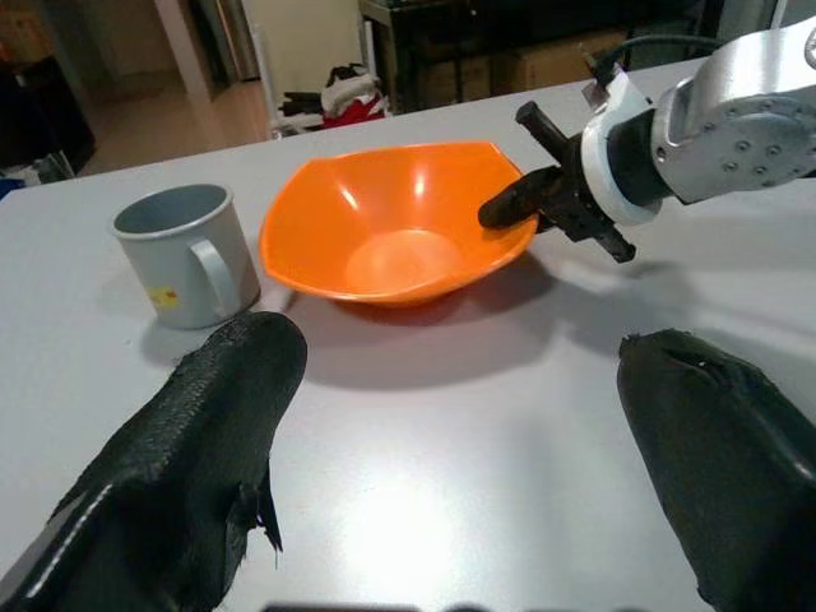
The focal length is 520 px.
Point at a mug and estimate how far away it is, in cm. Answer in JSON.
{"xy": [180, 235], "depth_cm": 32.3}
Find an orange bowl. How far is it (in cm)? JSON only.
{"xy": [372, 226], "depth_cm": 42.8}
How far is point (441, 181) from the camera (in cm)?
42.2
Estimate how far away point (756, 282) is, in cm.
34.3
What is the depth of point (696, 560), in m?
0.078
